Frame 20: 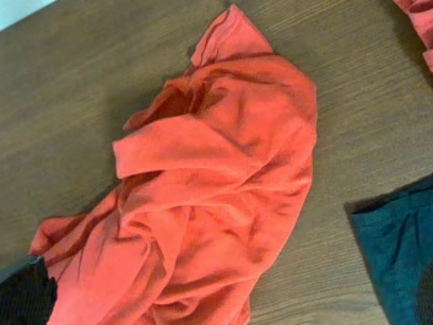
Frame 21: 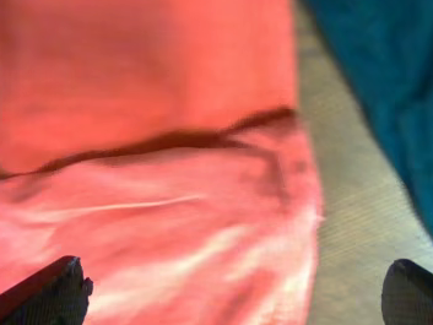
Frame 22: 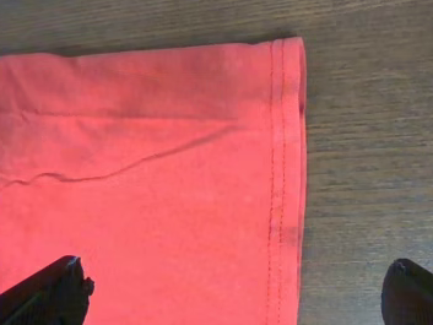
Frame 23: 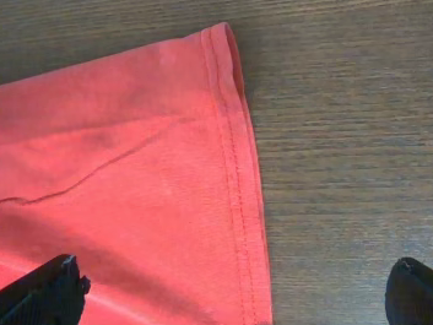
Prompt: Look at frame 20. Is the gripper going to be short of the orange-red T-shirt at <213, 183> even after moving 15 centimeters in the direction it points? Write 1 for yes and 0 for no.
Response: 1

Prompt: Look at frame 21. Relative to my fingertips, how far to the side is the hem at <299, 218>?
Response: 3.3 centimeters to the right

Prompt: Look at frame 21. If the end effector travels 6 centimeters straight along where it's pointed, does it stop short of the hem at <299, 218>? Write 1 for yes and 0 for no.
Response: 1

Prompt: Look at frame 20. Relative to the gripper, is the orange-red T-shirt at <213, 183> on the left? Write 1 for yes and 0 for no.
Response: 1

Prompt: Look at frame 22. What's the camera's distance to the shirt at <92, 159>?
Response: around 22.3 centimeters

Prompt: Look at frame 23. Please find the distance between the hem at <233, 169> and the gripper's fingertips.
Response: around 10.9 centimeters

